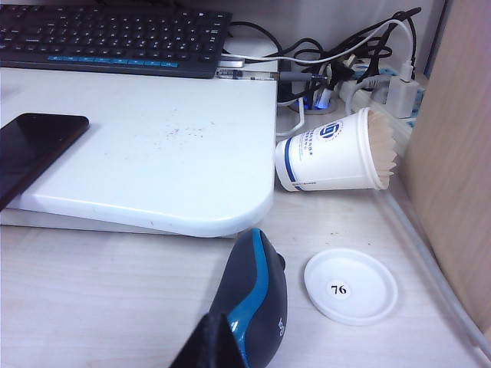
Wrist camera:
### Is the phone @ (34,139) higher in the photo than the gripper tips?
Yes.

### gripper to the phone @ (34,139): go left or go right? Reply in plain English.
Left, judging by the image.

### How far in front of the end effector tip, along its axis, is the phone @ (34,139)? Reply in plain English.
Around 8.9 in forward.

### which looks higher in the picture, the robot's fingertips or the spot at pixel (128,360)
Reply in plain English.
The robot's fingertips are higher in the picture.

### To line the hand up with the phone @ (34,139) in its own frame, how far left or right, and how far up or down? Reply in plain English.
It's 7.5 in left and 2.0 in down.

